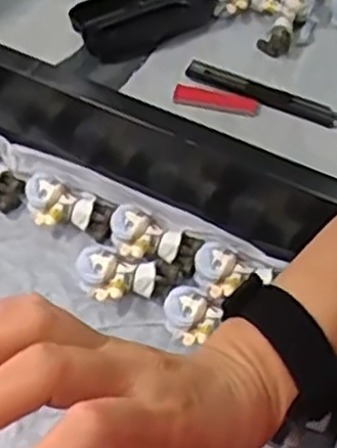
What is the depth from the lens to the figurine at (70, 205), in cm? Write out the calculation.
Edges: (24, 195), (111, 220)
Real size parallel to the image plane ≈ 6.0 cm
Apparent size = √((111 − 24)² + (220 − 195)²) = 91 px
Focal length ≈ 740 px
Depth = focal length × real size ÷ apparent size = 740 × 6.0 ÷ 91 = 48.8 cm
